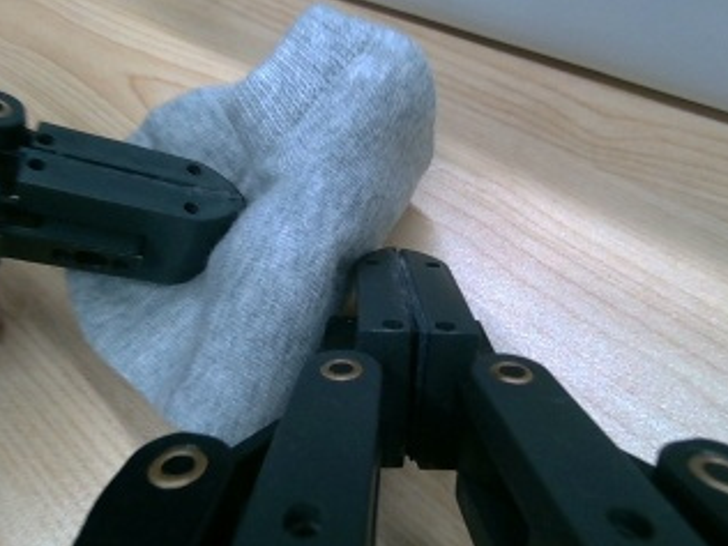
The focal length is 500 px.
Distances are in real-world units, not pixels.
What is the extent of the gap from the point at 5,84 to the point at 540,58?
0.190 m

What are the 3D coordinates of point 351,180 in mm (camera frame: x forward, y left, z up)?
(90, 2, 16)

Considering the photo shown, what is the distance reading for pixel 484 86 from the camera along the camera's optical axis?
150 mm

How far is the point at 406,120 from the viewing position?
89 mm

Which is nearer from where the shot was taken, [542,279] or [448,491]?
[448,491]

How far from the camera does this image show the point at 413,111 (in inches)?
3.51

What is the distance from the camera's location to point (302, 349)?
3.26 inches

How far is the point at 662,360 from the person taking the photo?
0.103 m

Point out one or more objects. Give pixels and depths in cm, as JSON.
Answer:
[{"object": "sock", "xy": [296, 194], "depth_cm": 8.9}]

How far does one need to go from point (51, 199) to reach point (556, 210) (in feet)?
0.360

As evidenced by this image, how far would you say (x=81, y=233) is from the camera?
93mm

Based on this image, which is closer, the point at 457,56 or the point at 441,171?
the point at 441,171

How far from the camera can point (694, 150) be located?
0.422 ft

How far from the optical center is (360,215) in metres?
0.087

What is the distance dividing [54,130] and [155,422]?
64 millimetres

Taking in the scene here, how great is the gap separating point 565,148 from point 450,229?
0.132 ft

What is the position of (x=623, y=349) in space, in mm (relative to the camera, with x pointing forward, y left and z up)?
(105, -54, -16)

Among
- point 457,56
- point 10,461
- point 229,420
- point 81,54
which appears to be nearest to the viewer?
point 229,420
